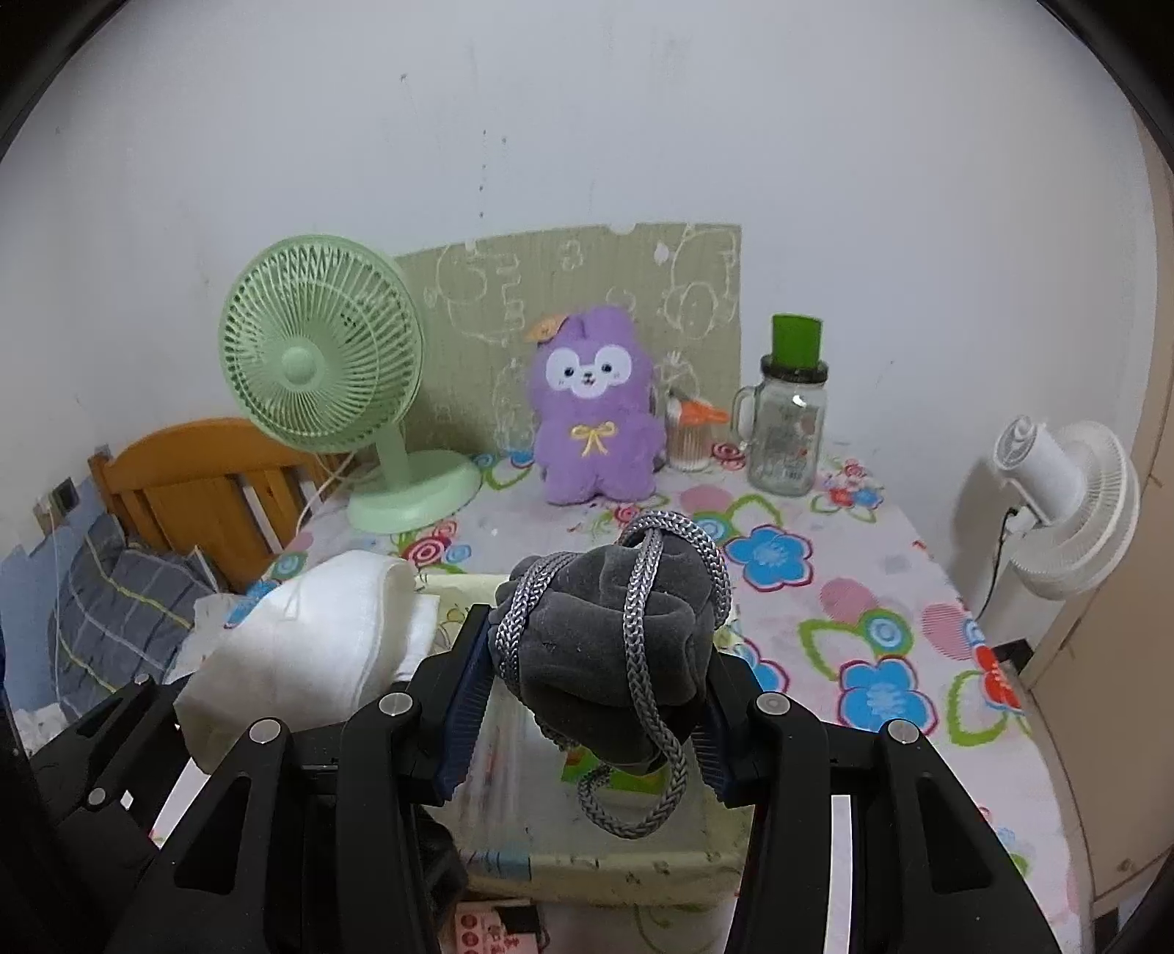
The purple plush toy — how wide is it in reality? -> About 12.1 cm across.
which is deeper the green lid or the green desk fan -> It's the green lid.
